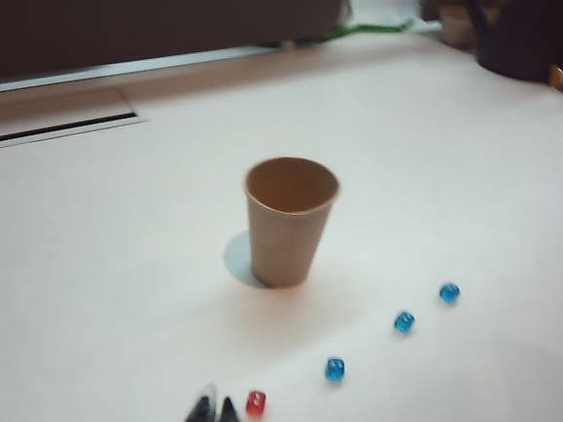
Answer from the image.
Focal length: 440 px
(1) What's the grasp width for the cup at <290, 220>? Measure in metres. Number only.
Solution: 0.061
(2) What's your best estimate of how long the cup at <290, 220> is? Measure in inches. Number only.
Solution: 4.3
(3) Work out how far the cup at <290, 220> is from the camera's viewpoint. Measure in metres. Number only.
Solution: 0.310
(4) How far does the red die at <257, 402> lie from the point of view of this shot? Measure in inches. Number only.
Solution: 11.3
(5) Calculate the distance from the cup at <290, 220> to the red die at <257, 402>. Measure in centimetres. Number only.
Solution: 12.3
